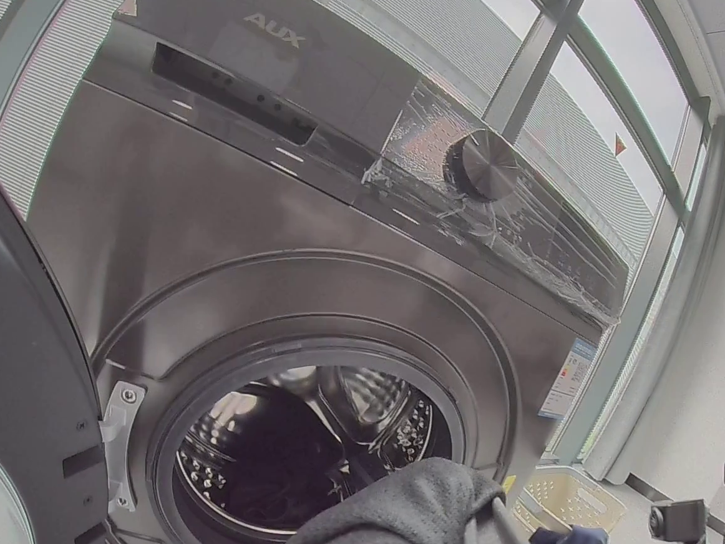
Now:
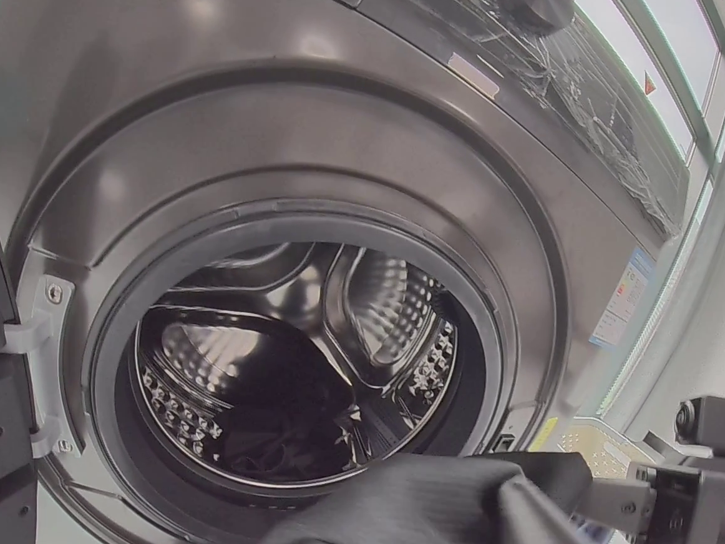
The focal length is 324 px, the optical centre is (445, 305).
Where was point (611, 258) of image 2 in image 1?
[553, 351]
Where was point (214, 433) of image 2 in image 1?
[219, 483]
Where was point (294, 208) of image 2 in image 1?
[311, 345]
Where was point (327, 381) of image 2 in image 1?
[319, 438]
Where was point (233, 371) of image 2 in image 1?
[234, 427]
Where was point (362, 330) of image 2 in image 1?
[351, 392]
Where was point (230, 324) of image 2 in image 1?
[238, 391]
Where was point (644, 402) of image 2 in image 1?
[625, 443]
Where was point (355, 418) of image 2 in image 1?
[344, 471]
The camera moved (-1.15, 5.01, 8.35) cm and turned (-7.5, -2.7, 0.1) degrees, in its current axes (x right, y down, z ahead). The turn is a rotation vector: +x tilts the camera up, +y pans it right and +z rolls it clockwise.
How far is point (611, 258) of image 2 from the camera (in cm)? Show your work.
In image 1: (553, 351)
Lens distortion: too large to triangulate
Depth by eye: about 28.2 cm
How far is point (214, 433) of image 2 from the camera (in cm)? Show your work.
In image 1: (219, 483)
Lens distortion: too large to triangulate
Depth by eye: about 38.5 cm
